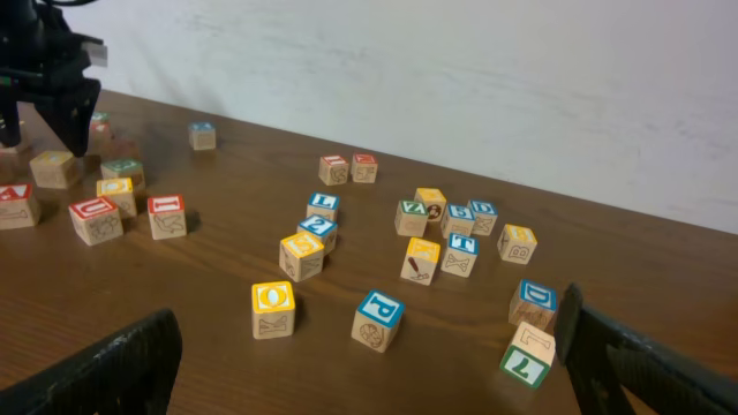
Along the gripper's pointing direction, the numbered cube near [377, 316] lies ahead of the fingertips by 14.7 cm.
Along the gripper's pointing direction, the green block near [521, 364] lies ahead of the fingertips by 13.7 cm.
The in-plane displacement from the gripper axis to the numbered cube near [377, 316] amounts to 0.8 cm right and 11.9 cm down.
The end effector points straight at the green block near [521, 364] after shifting 11.8 cm right and 15.7 cm down.
